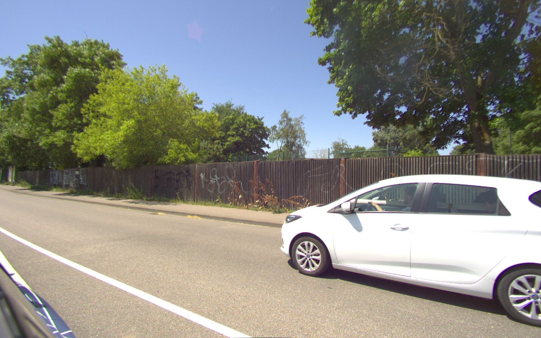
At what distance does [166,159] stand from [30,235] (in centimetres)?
921

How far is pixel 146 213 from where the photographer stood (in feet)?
41.7

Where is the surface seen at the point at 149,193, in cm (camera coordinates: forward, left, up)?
(1725, 716, -149)

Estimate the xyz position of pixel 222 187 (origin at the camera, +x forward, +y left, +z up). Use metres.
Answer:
(13.61, 2.12, -0.93)

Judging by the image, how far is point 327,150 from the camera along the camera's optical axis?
612 inches

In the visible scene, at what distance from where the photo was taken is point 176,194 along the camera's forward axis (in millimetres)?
15572

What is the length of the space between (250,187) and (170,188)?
5907mm

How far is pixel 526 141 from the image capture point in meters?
34.4

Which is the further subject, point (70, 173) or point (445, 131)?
point (70, 173)

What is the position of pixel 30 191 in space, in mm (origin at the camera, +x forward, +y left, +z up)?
(26961, 22677, -2212)

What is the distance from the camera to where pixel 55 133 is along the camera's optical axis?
21.3 meters

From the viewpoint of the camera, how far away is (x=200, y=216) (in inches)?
425

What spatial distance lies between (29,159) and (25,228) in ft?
81.7

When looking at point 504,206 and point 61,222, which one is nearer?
point 504,206

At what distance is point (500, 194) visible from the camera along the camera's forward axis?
10.7 feet

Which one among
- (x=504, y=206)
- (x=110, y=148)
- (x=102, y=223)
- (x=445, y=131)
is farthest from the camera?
(x=445, y=131)

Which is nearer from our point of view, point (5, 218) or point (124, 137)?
point (5, 218)

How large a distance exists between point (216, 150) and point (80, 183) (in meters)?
34.1

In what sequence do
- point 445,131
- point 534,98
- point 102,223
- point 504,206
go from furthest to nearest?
point 445,131 > point 534,98 > point 102,223 > point 504,206

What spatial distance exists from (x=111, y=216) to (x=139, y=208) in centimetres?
216

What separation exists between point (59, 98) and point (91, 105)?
2018mm

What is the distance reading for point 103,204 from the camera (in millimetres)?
15343

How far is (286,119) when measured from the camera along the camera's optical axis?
79.0 metres
